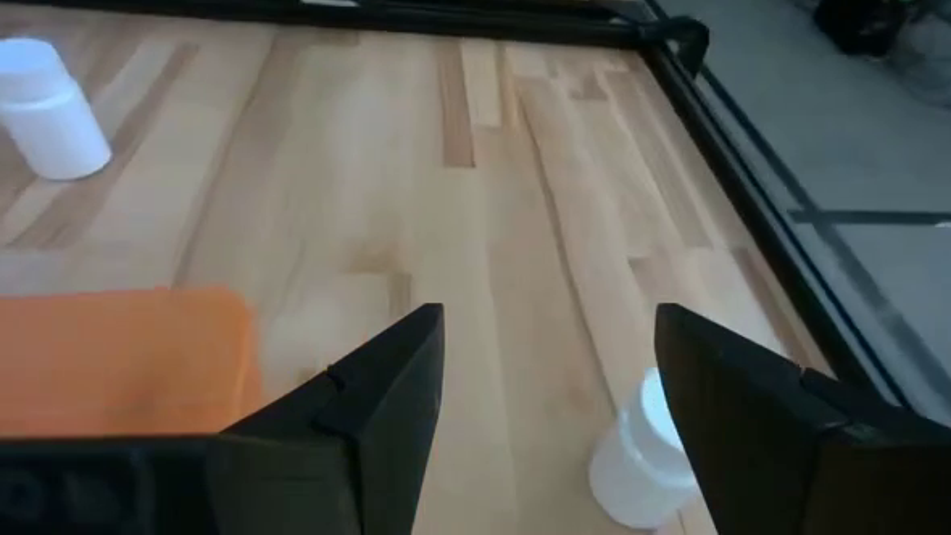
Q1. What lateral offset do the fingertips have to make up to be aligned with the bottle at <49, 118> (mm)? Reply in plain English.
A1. Maybe 266 millimetres left.

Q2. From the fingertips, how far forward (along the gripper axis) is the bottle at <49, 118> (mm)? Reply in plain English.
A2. 196 millimetres in the pointing direction.

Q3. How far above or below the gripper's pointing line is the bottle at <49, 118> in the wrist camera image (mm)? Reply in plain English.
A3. Shift 20 millimetres up to line up.

